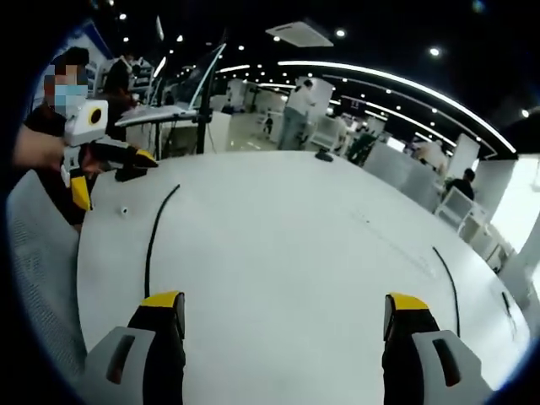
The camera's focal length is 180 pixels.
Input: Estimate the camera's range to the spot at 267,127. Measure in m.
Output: 4.566
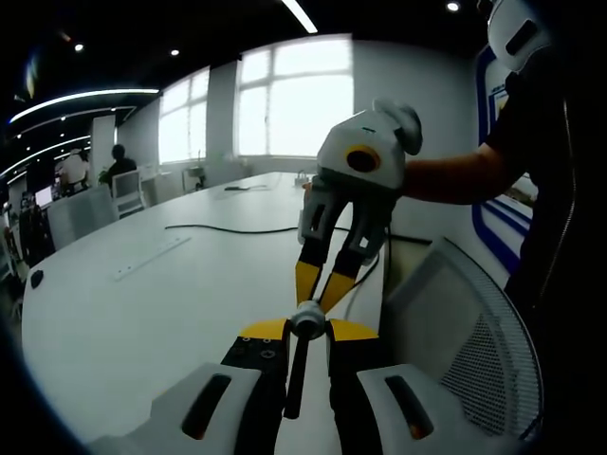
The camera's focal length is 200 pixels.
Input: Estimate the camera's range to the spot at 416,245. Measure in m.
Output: 2.370
